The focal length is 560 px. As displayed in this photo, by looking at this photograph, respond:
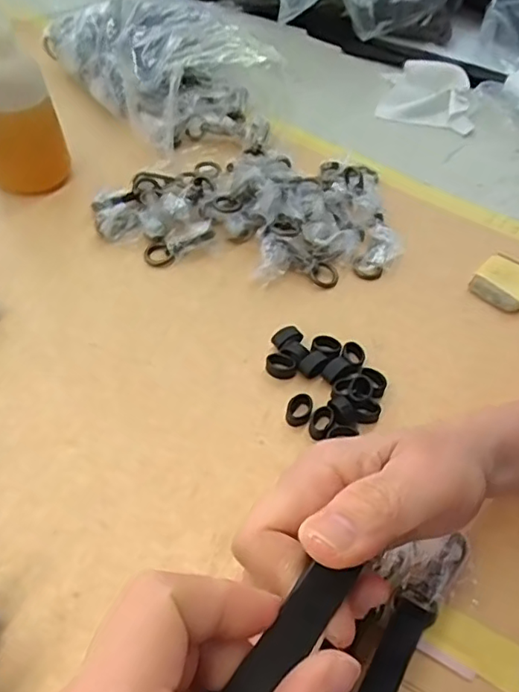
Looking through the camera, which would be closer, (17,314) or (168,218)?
(17,314)

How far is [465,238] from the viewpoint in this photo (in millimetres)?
483

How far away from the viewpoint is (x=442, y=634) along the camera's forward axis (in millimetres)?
272

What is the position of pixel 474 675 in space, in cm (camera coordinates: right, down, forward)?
(10.4, 16.0, 26.2)

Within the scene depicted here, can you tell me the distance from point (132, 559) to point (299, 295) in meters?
0.222

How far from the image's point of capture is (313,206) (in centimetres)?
46.0

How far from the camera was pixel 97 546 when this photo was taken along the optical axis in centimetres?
30.0

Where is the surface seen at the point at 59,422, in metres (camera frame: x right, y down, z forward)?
(-0.123, 0.047, 0.349)

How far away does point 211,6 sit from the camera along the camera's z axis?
0.767 metres

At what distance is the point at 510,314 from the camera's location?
0.426 metres

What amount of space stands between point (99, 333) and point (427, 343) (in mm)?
237

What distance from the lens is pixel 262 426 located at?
35.3cm

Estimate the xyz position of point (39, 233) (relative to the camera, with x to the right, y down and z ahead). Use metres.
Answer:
(-0.177, -0.090, 0.462)

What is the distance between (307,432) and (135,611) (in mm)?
214

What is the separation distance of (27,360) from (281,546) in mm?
257

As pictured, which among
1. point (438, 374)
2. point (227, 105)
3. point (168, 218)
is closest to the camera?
point (438, 374)

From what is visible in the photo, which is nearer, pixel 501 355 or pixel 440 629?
pixel 440 629

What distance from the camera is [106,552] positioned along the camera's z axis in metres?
0.299

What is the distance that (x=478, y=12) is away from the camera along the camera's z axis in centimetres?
79.0

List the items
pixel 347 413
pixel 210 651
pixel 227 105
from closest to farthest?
pixel 210 651 < pixel 347 413 < pixel 227 105

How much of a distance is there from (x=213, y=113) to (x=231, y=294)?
26.5cm

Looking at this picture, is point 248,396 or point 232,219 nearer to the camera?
point 248,396

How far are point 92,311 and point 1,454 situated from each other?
12.2 centimetres
